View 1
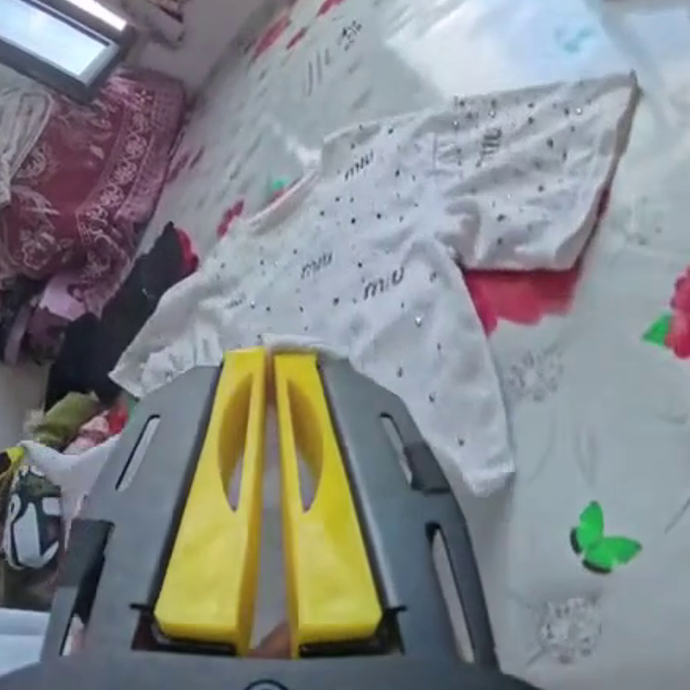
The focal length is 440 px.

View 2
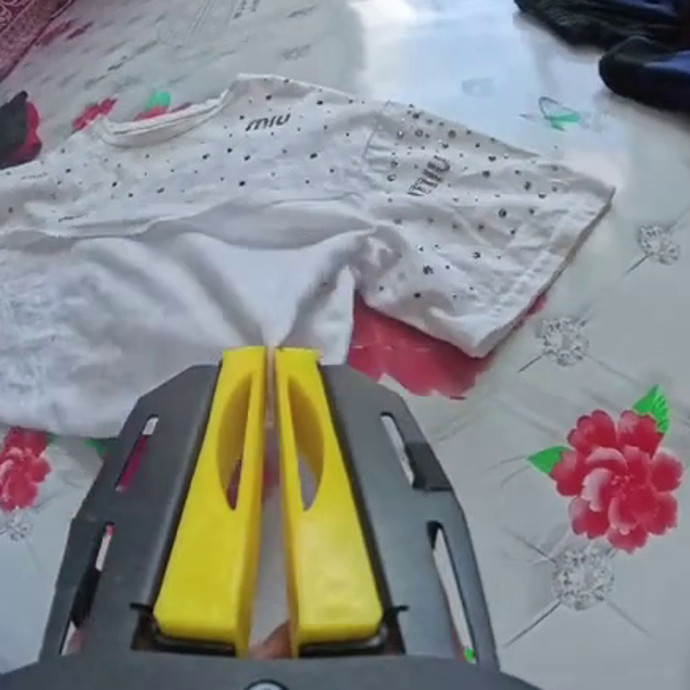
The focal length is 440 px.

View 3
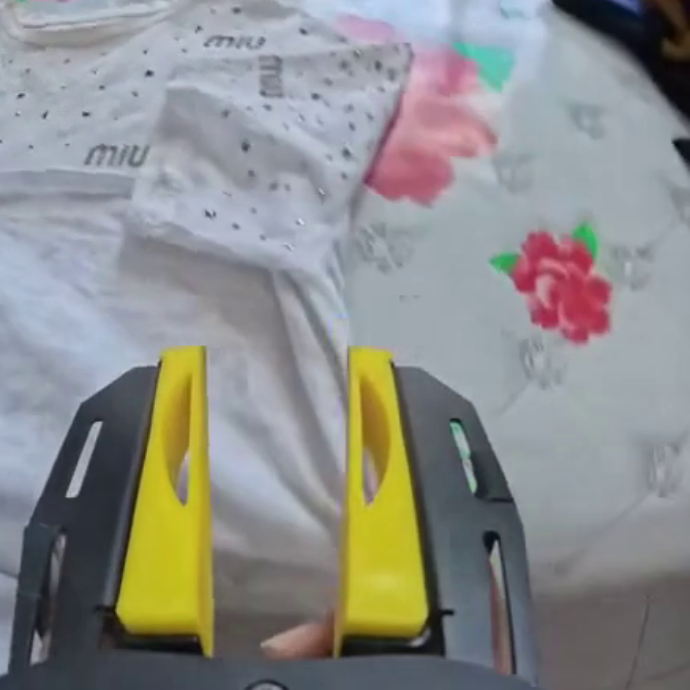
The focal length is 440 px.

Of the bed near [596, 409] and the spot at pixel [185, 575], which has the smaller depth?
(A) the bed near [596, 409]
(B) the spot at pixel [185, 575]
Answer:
B
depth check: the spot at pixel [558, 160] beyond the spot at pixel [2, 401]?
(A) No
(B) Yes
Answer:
B
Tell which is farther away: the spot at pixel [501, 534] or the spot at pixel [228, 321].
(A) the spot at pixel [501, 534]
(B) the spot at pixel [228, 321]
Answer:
B
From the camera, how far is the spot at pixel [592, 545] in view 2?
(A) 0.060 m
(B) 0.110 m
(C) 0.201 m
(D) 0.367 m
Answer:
C
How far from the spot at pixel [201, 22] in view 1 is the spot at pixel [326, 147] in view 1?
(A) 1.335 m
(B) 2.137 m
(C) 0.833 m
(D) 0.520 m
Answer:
A
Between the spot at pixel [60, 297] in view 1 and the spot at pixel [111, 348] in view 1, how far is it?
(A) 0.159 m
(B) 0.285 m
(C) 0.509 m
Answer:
C
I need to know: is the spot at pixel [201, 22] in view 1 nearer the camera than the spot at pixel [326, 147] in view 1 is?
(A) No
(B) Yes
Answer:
A
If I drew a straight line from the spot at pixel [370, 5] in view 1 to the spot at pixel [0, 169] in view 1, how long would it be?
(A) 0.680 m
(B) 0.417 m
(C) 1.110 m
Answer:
C
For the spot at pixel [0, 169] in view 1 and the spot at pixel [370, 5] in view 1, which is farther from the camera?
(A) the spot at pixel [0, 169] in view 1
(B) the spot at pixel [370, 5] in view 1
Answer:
A
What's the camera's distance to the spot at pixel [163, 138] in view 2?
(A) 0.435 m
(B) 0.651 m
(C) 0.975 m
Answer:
A
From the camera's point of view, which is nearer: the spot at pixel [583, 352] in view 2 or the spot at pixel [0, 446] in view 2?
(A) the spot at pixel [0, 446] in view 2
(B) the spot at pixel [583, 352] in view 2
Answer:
B
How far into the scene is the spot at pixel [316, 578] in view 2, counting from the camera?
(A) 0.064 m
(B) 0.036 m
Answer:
A
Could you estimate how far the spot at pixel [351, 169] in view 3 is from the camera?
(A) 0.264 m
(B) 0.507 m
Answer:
A
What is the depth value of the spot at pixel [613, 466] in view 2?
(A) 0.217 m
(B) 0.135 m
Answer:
A
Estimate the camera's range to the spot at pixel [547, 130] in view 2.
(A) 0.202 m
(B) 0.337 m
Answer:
B
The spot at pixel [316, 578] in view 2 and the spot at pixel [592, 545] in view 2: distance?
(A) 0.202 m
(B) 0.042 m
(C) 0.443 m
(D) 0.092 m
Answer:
A
